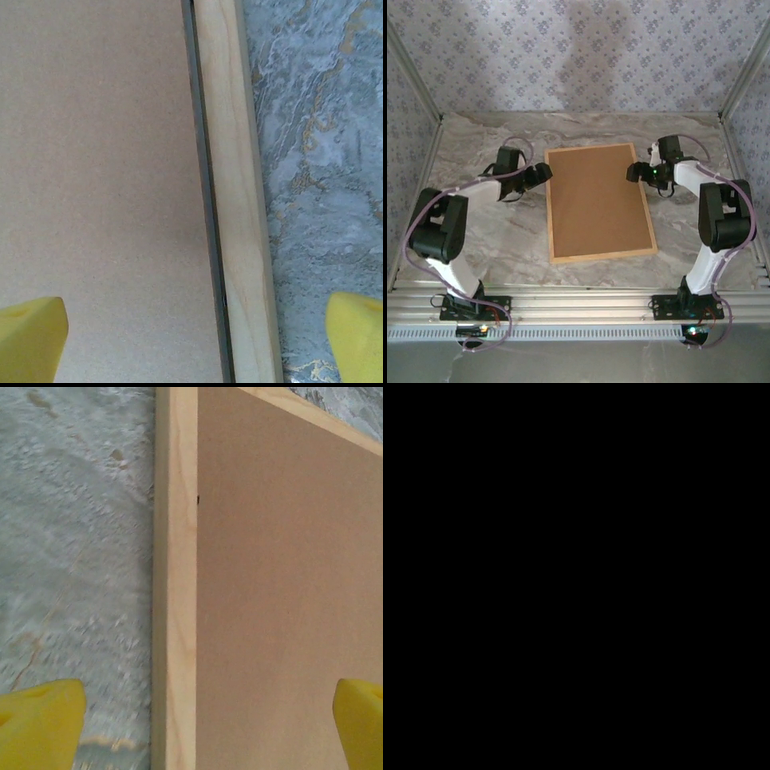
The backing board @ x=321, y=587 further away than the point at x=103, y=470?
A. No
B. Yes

B.

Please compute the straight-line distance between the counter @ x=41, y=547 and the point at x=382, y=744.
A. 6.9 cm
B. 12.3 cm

B.

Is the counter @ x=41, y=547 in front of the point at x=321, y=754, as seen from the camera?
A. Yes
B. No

A.

